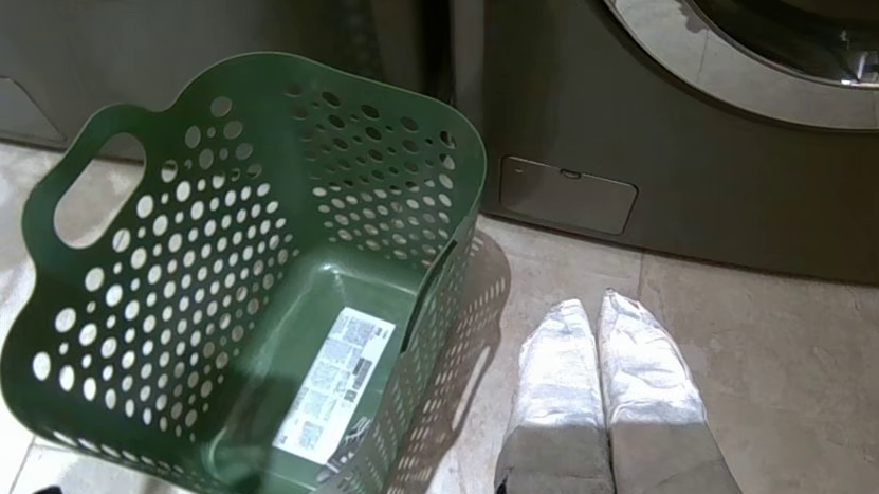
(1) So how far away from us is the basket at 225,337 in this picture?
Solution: 77.4 centimetres
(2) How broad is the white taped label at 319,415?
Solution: 7.1 centimetres
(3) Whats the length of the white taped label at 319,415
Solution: 19.1 centimetres
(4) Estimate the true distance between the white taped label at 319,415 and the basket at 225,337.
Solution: 13.8 centimetres
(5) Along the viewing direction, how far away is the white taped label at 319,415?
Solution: 82.1 centimetres
